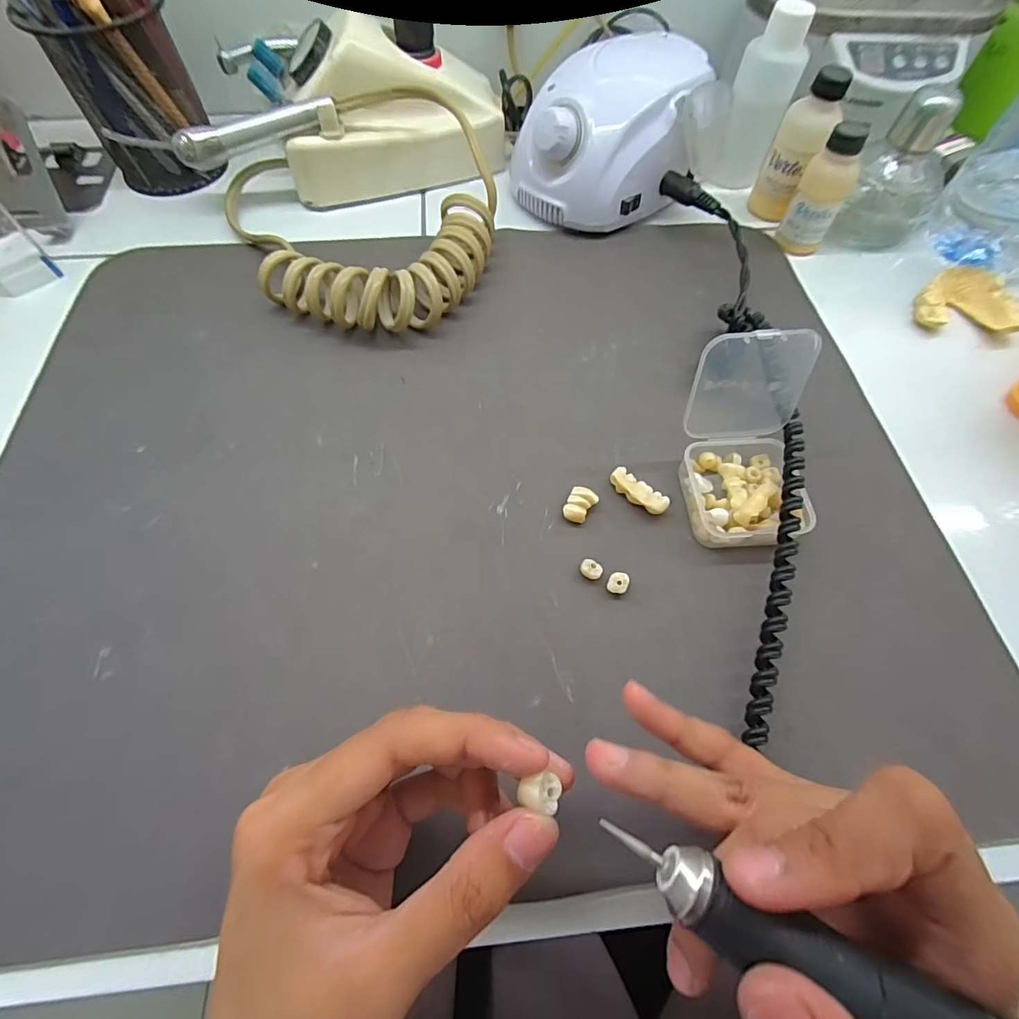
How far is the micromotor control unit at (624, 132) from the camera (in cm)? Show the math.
Edges: (509, 166), (688, 166)
Actual span ≈ 13.0 cm
Span in pixels = 688 - 509 = 179 px
Focal length ≈ 490 px
Depth = focal length · actual span / span in pixels = 490 · 13.0 / 179 = 35.6 cm
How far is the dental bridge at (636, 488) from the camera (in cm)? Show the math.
Edges: (610, 474), (665, 511)
Actual span ≈ 3.5 cm
Span in pixels = √((665 - 610)² + (511 - 474)²) = 66 px
Depth = focal length · actual span / span in pixels = 490 · 3.5 / 66 = 26.0 cm
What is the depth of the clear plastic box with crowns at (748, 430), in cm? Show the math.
Edges: (764, 329), (712, 548)
Actual span ≈ 11.0 cm
Span in pixels = √((764 - 712)² + (548 - 329)²) = 225 px
Depth = focal length · actual span / span in pixels = 490 · 11.0 / 225 = 24.0 cm
